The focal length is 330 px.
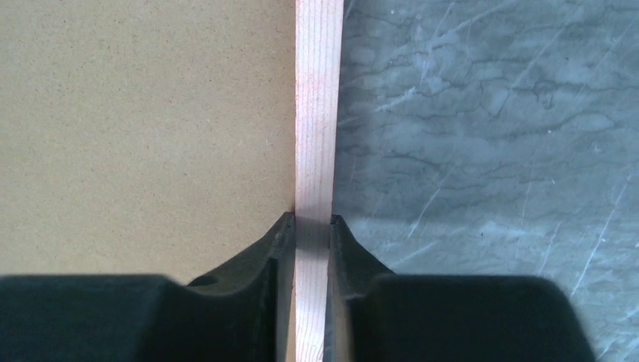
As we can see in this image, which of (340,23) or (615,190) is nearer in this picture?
(340,23)

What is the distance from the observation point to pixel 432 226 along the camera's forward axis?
0.551 feet

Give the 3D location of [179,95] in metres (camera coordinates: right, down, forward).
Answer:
(-0.064, -0.037, 0.143)

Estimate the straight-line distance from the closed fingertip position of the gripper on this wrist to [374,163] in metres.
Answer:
0.039

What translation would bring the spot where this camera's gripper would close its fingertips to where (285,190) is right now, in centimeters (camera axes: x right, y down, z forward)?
(-1.4, -1.3, 1.2)

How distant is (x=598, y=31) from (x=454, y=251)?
0.113 meters

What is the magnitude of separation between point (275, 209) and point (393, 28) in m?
0.099

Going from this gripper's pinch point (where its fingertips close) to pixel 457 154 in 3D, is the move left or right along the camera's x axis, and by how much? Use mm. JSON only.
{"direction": "right", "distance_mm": 66}

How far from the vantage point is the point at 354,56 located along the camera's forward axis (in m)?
0.134

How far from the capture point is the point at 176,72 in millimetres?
139

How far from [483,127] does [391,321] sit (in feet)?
0.439

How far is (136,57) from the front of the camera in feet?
0.452

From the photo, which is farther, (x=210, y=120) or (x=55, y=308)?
(x=210, y=120)

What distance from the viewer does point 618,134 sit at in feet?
0.464

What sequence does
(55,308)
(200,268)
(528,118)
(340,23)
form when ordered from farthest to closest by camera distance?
(200,268) > (528,118) > (340,23) > (55,308)

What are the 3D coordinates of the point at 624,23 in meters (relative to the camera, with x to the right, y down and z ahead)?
(0.114, -0.059, 0.123)

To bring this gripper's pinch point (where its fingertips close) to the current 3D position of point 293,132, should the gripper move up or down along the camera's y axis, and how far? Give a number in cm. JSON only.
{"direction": "up", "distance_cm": 4.0}

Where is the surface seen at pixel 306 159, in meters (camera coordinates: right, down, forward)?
(-0.008, -0.009, 0.140)

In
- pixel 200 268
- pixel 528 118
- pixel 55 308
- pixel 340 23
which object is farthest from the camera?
pixel 200 268

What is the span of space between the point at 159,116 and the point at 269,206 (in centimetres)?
6.6

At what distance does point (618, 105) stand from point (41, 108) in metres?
0.253

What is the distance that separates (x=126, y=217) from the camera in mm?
171

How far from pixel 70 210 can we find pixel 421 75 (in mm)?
188

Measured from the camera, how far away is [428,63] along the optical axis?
0.134m

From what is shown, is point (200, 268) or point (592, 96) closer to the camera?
point (592, 96)

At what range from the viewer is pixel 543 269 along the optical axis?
0.576 ft

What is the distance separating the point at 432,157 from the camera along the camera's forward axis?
151mm
